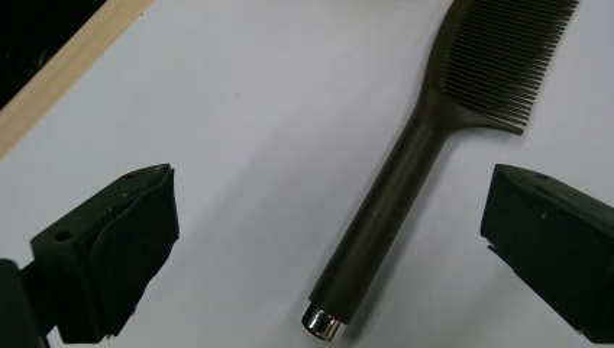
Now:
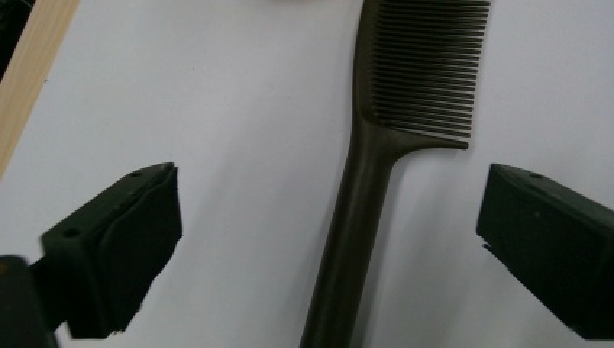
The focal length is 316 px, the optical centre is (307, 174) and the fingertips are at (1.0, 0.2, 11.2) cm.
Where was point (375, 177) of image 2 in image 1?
[430, 141]
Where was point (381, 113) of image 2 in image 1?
[449, 86]
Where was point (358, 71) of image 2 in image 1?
[436, 49]
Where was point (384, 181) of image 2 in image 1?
[434, 153]
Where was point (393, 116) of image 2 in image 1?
[459, 91]
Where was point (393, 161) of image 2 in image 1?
[448, 133]
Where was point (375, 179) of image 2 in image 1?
[430, 142]
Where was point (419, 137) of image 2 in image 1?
[479, 114]
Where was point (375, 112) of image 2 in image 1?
[444, 83]
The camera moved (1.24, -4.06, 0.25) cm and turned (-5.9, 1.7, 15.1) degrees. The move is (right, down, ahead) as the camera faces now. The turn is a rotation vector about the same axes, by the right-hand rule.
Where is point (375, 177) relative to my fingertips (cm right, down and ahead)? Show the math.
Same point in image 1: (430, 141)
Lens distortion: small
Corrected for the turn = (430, 141) rotated by (5.9, -1.7, -15.1) degrees = (405, 78)
Disparity in y = 78 − 177 = -99 px
Pixels from centre = 78 − 174 = -96 px
Depth = (focal length × move down − pixels from centre × move ahead) / disparity = (316 × (-4.06) − (-96) × 0.25) / (-99) = (-1282.96 − (-24)) / (-99) = -1258.96 / (-99) = 12.7 cm
Right of the camera = (x − centre x) × depth / focal length = (375 − 307) × 12.7 / 316 = 2.7 cm
Down from the camera = (y − centre y) × depth / focal length = (177 − 174) × 12.7 / 316 = 0.1 cm
Offset = (right, down, depth) − fingertips = (2.7, 0.1, 12.7) − (1.0, 0.2, 11.2) = (1.7, -0.1, 1.5) cm
Between the fingers? maybe
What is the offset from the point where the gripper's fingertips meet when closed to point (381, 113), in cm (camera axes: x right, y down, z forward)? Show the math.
Same point in image 1: (449, 86)
Lens distortion: small
Corrected for the turn = (449, 86) rotated by (5.9, -1.7, -15.1) degrees = (411, 17)
Disparity in y = 17 − 113 = -96 px
Pixels from centre = 17 − 174 = -157 px
Depth = (focal length × move down − pixels from centre × move ahead) / disparity = (316 × (-4.06) − (-157) × 0.25) / (-96) = (-1282.96 − (-39.25)) / (-96) = -1243.71 / (-96) = 13.0 cm
Right of the camera = (x − centre x) × depth / focal length = (381 − 307) × 13.0 / 316 = 3.0 cm
Down from the camera = (y − centre y) × depth / focal length = (113 − 174) × 13.0 / 316 = -2.5 cm
Offset = (right, down, depth) − fingertips = (3.0, -2.5, 13.0) − (1.0, 0.2, 11.2) = (2.0, -2.7, 1.8) cm
Between the fingers? no
